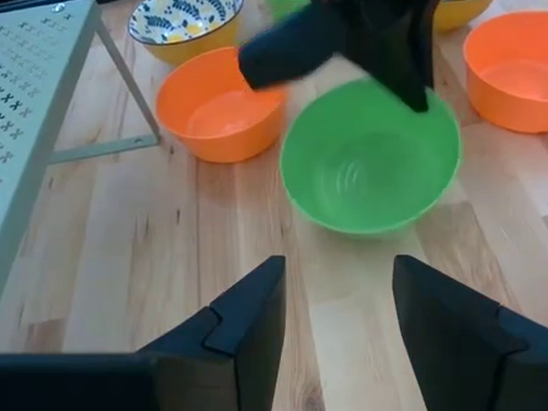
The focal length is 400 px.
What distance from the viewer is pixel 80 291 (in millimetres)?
314

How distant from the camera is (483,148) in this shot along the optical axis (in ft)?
1.034

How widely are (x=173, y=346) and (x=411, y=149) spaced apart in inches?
10.30

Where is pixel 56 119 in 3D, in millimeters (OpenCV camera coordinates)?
(-120, -47, 230)

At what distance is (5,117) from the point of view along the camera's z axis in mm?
225

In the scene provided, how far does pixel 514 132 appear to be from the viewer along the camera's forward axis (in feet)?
1.043

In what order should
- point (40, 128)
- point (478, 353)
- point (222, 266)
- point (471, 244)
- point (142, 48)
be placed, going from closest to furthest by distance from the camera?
point (478, 353)
point (40, 128)
point (471, 244)
point (222, 266)
point (142, 48)

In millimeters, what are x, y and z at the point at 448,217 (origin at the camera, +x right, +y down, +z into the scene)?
(130, 9, 286)

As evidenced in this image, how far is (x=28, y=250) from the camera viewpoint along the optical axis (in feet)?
1.137

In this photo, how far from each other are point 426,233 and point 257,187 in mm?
140

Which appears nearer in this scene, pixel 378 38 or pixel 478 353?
pixel 478 353

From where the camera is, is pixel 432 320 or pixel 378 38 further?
pixel 378 38

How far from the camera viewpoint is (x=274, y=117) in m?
0.334

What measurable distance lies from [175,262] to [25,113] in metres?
0.140

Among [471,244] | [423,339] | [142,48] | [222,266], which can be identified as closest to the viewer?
[423,339]

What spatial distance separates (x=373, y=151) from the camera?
0.300m

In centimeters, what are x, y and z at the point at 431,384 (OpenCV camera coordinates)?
(3.3, 3.7, 8.0)

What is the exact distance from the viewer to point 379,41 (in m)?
0.223

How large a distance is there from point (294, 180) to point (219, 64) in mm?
178

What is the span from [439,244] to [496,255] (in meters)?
0.039

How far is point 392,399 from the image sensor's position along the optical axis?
22.7 cm

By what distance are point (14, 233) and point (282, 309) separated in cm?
15.0

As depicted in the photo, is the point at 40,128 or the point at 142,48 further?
the point at 142,48
